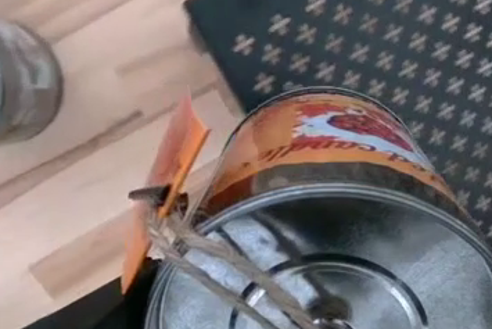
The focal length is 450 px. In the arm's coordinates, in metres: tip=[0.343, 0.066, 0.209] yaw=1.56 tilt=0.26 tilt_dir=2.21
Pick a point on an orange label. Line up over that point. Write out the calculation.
Orange label: at (315, 127)
Going straight down, the gripper lands at: (325, 284)
Offset right in the image ≈ -0.001 m
Offset up in the image ≈ 0.038 m
Image right, in the arm's axes = (cos(yaw), sin(yaw)) = (cos(1.56), sin(1.56)) = (0.011, 1.000)
Image up, in the arm's axes = (-sin(yaw), cos(yaw)) = (-1.000, 0.011)
Move = offset right × image right + offset up × image up = -0.001 × (0.011, 1.000) + 0.038 × (-1.000, 0.011) = (-0.038, -0.001) m
New position = tip + move = (0.343, 0.066) + (-0.038, -0.001) = (0.305, 0.065) m
Distance to move = √((-0.038)² + (-0.001)²) = 0.038 m
Lined up before moving (within 0.02 m)? 0.038 ≥ 0.02, so no
